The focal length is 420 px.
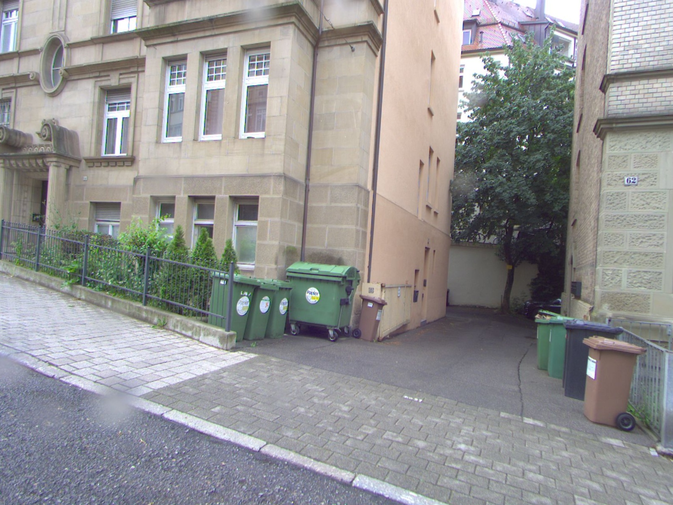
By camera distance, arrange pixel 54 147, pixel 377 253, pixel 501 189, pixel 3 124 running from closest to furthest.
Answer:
pixel 377 253 → pixel 54 147 → pixel 3 124 → pixel 501 189

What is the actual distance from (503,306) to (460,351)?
14.5 metres

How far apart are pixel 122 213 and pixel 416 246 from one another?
8.75 meters

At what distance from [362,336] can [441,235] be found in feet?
32.7

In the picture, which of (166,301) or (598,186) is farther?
(598,186)

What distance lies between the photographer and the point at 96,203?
12.2 meters

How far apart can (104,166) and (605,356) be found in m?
12.7

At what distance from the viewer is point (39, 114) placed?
1339 centimetres

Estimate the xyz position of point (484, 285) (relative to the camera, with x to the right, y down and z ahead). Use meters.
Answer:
(9.53, 2.06, 26.16)

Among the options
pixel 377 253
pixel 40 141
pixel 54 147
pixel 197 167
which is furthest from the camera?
pixel 40 141

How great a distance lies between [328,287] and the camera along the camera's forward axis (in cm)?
802

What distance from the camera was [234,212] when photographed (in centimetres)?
924

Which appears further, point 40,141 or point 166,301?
point 40,141

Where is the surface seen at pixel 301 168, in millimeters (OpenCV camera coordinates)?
(-759, -1772, 9274)

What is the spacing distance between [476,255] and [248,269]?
20691 millimetres

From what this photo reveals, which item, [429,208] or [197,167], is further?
[429,208]

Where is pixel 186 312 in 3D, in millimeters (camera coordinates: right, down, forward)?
(-2488, 957, 7041)

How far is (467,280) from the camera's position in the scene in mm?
26633

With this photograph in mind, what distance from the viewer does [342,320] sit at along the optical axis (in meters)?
8.15

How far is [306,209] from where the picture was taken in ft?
30.8

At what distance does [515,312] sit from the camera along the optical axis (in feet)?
77.8

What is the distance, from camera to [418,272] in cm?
1447

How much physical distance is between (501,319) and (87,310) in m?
18.1
